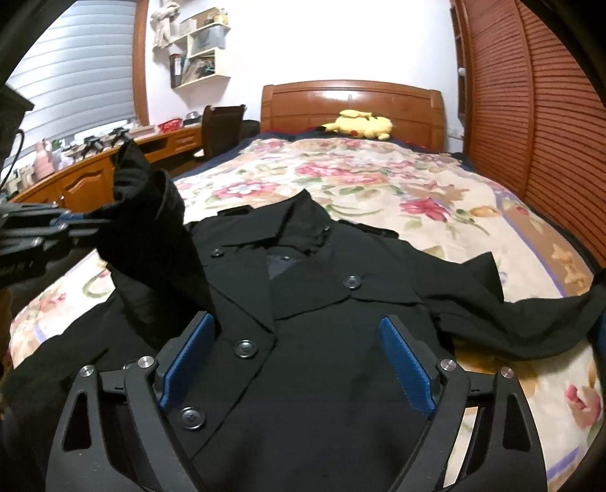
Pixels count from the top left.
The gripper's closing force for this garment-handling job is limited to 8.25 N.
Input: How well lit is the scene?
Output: The room is brightly and fairly evenly lit, so most objects are easy to make out.
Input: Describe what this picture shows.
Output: A gripper faces a dark buttoned garment spread on a bed with a flowery cover, in a bedroom with a desk, wall shelves and a louvred wooden wardrobe.
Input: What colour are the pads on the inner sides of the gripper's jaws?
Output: Blue
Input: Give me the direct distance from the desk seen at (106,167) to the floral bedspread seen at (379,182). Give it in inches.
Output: 53.5 inches
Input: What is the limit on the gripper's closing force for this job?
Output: The closing force is limited to 8.25 N.
